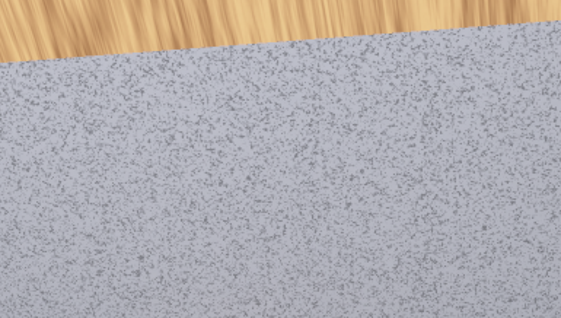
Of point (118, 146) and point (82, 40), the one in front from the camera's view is point (82, 40).
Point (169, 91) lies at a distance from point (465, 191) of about 0.5 meters.
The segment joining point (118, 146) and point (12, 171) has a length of 0.2 meters.
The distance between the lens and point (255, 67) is 1.6 meters.
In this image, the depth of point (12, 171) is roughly 1.8 meters.
